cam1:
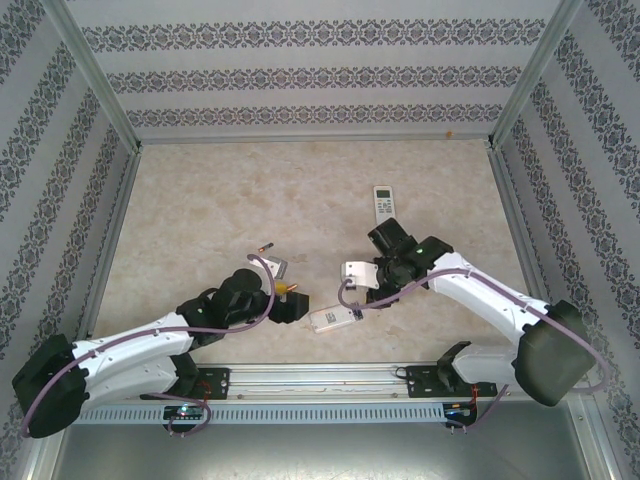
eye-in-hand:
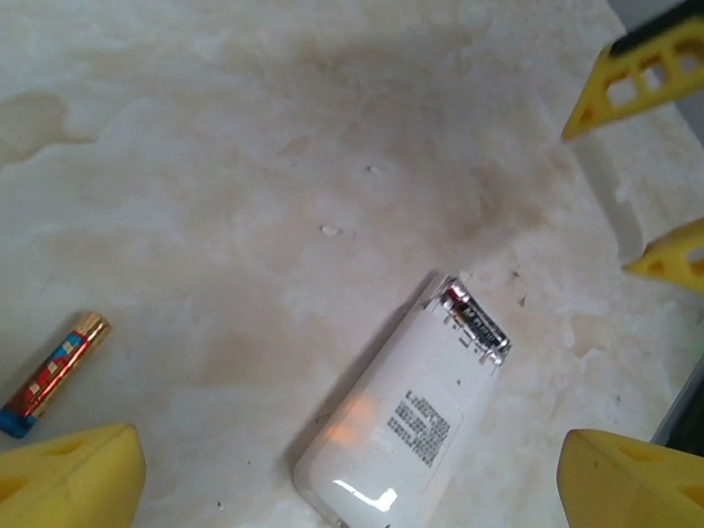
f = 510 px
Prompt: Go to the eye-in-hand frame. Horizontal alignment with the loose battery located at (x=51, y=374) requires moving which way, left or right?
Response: Left.

